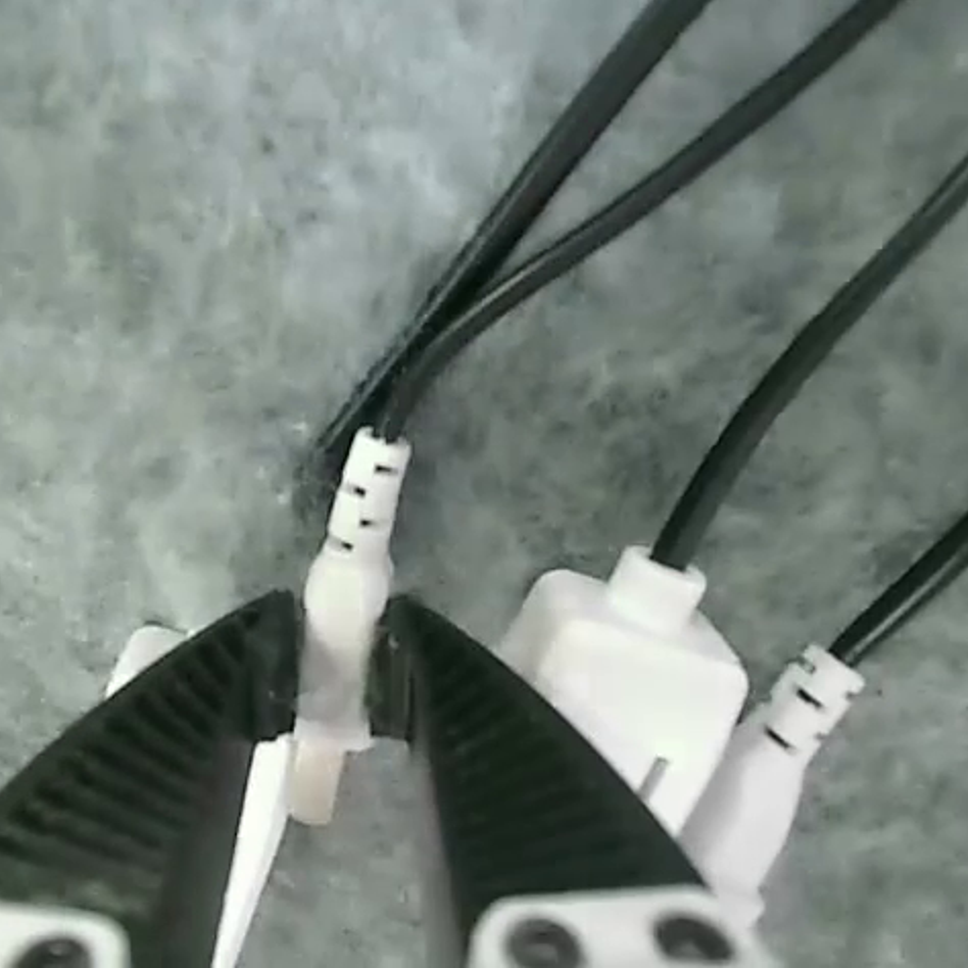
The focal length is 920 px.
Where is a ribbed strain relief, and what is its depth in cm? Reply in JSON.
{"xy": [656, 595], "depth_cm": 11.9}
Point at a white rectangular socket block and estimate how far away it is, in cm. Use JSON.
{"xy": [625, 656], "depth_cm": 11.7}
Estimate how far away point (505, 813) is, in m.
0.088
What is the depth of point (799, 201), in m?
0.112
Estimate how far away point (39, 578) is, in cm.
13.2
